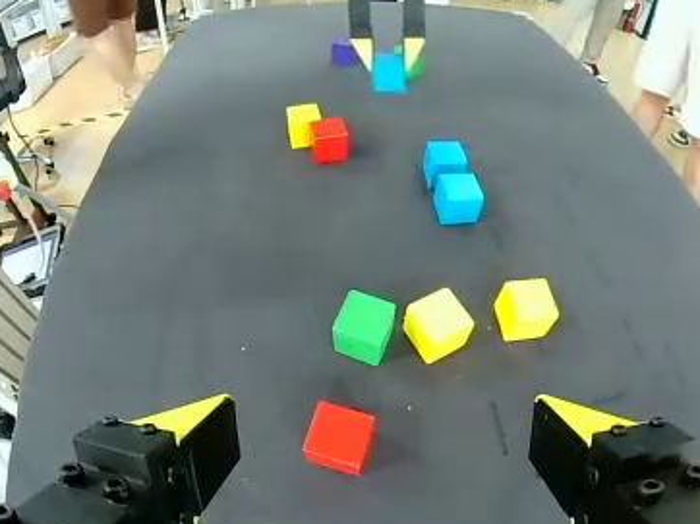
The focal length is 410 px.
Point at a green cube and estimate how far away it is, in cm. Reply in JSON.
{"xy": [362, 325], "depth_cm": 23.1}
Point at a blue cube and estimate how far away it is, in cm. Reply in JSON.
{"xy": [457, 190], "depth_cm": 31.2}
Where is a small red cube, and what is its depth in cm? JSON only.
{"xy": [341, 432], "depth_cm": 19.2}
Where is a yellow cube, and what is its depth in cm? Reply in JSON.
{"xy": [439, 325], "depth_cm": 23.6}
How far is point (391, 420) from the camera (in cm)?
22.7
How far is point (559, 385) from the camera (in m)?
0.25
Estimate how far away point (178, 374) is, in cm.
22.8
